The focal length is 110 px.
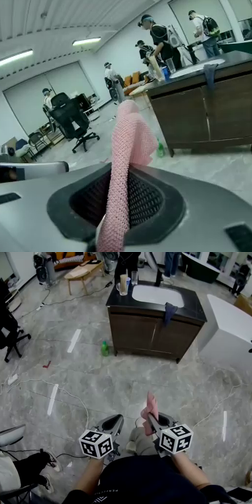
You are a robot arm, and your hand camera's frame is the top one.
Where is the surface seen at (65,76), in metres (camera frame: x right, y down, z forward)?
(-2.632, -2.074, 4.049)

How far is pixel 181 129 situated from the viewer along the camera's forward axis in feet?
2.901

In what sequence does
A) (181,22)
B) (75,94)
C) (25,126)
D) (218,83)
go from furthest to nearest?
1. (75,94)
2. (25,126)
3. (181,22)
4. (218,83)

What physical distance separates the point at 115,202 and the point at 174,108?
82.5 cm

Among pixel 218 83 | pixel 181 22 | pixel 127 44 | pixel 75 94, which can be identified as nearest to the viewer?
pixel 218 83

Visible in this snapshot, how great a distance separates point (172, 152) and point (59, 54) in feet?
16.295

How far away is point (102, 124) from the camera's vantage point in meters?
3.099

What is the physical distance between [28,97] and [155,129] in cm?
440.7

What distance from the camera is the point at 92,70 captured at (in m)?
4.740

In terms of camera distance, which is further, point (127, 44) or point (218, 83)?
point (127, 44)

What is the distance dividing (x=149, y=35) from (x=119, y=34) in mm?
1312

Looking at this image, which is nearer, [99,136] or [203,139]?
[203,139]

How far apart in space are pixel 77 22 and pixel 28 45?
4.884ft

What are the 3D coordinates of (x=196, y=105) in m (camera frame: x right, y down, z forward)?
(0.494, -0.133, 0.700)

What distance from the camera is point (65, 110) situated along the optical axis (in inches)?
67.63

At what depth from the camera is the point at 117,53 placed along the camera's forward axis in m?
4.199

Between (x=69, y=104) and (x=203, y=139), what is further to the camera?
(x=69, y=104)

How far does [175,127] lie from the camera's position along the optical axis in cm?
89.6

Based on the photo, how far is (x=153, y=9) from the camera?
2.516 meters

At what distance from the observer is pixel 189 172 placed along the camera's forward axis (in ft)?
2.943

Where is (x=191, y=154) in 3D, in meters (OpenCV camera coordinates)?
(0.649, 0.300, 1.032)

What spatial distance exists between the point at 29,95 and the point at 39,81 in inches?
26.03

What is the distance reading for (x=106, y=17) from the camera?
8.154 feet
